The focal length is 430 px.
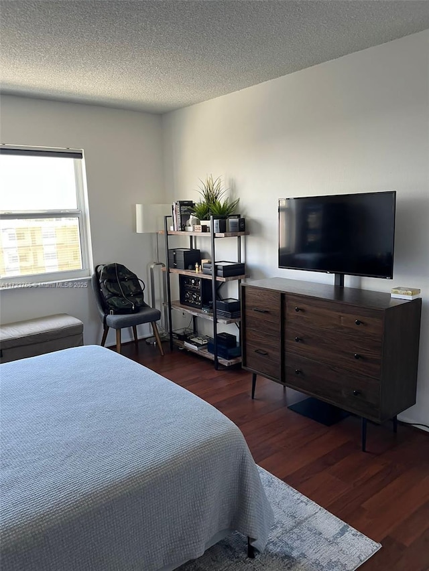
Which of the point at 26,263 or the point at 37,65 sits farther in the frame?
the point at 26,263

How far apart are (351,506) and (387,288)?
54.8 inches

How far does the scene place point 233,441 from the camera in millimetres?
1632

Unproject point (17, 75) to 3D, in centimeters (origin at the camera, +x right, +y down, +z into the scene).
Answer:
(-143, -153, 310)

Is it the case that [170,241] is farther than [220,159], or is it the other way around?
[170,241]

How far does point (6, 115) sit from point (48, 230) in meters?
1.06

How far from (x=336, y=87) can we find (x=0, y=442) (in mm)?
2928

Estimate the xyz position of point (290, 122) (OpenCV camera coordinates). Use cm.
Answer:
(60, -128, 335)

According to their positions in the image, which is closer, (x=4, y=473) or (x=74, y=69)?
(x=4, y=473)

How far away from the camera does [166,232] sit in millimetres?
4289

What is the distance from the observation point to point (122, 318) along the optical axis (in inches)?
157

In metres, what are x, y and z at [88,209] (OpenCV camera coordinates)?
(-1.26, -0.76, 4.27)

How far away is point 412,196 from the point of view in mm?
2645

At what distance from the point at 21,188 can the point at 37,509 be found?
335 centimetres

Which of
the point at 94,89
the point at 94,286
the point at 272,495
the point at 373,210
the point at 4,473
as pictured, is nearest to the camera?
the point at 4,473

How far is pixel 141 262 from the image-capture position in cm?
475

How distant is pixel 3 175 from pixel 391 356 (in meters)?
3.50

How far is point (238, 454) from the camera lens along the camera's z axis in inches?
64.3

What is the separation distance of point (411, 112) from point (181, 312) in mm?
3067

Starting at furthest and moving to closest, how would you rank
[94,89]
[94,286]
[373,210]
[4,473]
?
[94,286]
[94,89]
[373,210]
[4,473]

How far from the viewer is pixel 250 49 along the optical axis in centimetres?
270

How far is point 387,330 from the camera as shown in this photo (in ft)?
7.83

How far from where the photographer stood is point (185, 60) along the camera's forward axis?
2857mm
